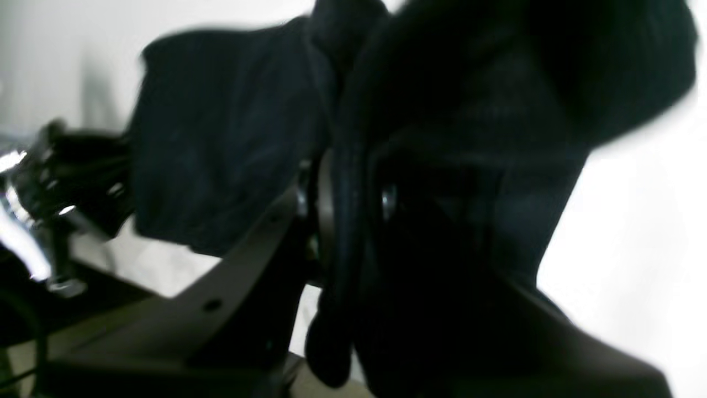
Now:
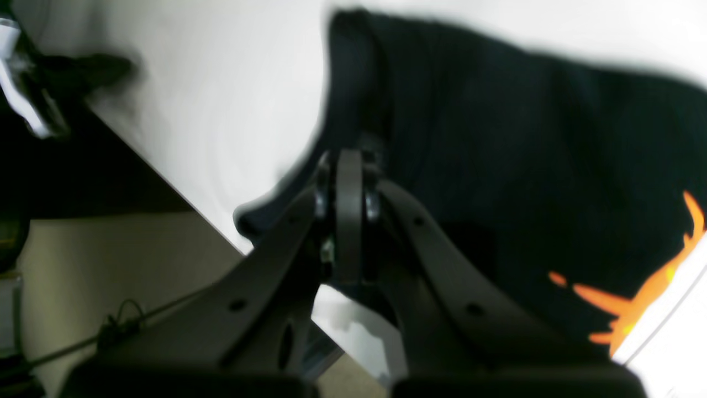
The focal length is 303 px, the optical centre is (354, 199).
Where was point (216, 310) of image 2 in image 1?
on the gripper
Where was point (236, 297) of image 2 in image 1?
on the gripper
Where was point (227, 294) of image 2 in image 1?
on the gripper
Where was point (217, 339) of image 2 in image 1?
on the gripper
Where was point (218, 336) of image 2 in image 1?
on the gripper
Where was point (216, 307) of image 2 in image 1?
on the gripper
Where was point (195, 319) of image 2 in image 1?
on the gripper
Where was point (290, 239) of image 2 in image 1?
on the gripper
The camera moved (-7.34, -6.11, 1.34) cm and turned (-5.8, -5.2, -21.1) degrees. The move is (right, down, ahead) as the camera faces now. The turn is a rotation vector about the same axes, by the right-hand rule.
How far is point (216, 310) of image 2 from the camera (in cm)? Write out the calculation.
Match in image 1: it moves with the camera, so can't triangulate
Depth by eye ≈ 5.6 cm
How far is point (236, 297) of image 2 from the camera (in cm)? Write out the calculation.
Match in image 1: it moves with the camera, so can't triangulate
Depth by eye ≈ 6.0 cm
